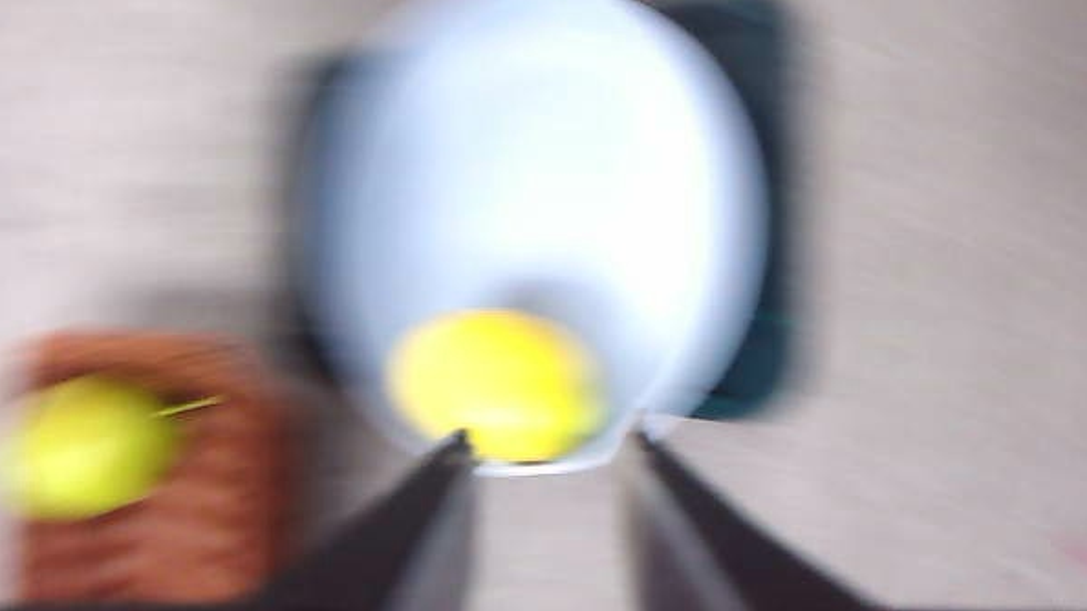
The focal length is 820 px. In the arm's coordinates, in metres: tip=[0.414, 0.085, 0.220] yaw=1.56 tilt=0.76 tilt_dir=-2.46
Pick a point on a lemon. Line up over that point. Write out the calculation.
Lemon: at (493, 383)
Where the gripper would land: (843, 465)
Offset right in the picture: about -0.107 m
Offset up in the picture: about 0.027 m
Picture right, in the arm's axes = (cos(yaw), sin(yaw)) = (cos(1.56), sin(1.56)) = (0.011, 1.000)
Picture up, in the arm's axes = (-sin(yaw), cos(yaw)) = (-1.000, 0.011)
Move = offset right * picture right + offset up * picture up = -0.107 * (0.011, 1.000) + 0.027 * (-1.000, 0.011) = (-0.028, -0.107) m
Goal = tip + move = (0.414, 0.085) + (-0.028, -0.107) = (0.386, -0.022) m
Length of the move = sqrt((-0.028)^2 + (-0.107)^2) = 0.111 m
Lined up before the move (within 0.02 m)? 0.111 >= 0.02, so no
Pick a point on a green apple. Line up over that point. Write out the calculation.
Green apple: at (81, 445)
Where the gripper would land: (843, 465)
Offset right in the picture: about -0.348 m
Offset up in the picture: about 0.001 m
Picture right, in the arm's axes = (cos(yaw), sin(yaw)) = (cos(1.56), sin(1.56)) = (0.011, 1.000)
Picture up, in the arm's axes = (-sin(yaw), cos(yaw)) = (-1.000, 0.011)
Move = offset right * picture right + offset up * picture up = -0.348 * (0.011, 1.000) + 0.001 * (-1.000, 0.011) = (-0.005, -0.348) m
Goal = tip + move = (0.414, 0.085) + (-0.005, -0.348) = (0.409, -0.263) m
Length of the move = sqrt((-0.005)^2 + (-0.348)^2) = 0.348 m
Lined up before the move (within 0.02 m)? 0.348 >= 0.02, so no
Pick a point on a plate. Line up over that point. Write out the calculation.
Plate: at (557, 127)
Where the gripper would land: (843, 465)
Offset right in the picture: about -0.103 m
Offset up in the picture: about 0.137 m
Picture right, in the arm's axes = (cos(yaw), sin(yaw)) = (cos(1.56), sin(1.56)) = (0.011, 1.000)
Picture up, in the arm's axes = (-sin(yaw), cos(yaw)) = (-1.000, 0.011)
Move = offset right * picture right + offset up * picture up = -0.103 * (0.011, 1.000) + 0.137 * (-1.000, 0.011) = (-0.138, -0.101) m
Goal = tip + move = (0.414, 0.085) + (-0.138, -0.101) = (0.276, -0.016) m
Length of the move = sqrt((-0.138)^2 + (-0.101)^2) = 0.171 m
Lined up before the move (within 0.02 m)? 0.171 >= 0.02, so no
